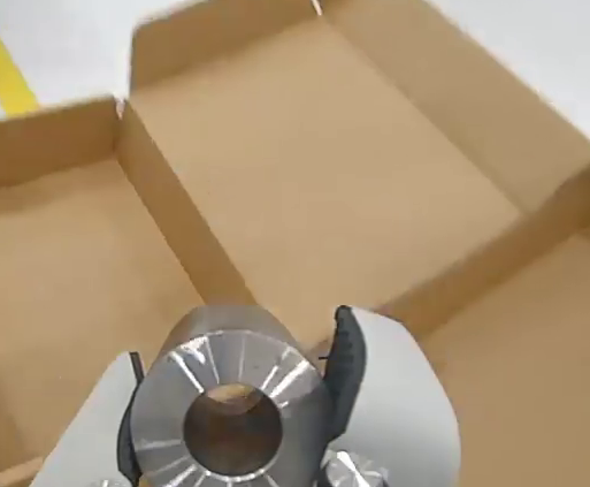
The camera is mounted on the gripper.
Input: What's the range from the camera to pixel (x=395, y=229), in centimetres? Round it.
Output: Close to 43 centimeters.
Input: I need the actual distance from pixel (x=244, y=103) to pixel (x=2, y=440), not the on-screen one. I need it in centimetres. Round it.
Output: My estimate is 34 centimeters.
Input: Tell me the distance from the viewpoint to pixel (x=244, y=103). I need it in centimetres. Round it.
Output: 50 centimeters.
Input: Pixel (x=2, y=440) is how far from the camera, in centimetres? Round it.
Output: It's roughly 35 centimeters from the lens.
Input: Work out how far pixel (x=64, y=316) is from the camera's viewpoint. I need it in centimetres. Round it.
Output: 42 centimeters, roughly.
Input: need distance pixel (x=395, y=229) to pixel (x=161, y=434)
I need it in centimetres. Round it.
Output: Roughly 35 centimeters.
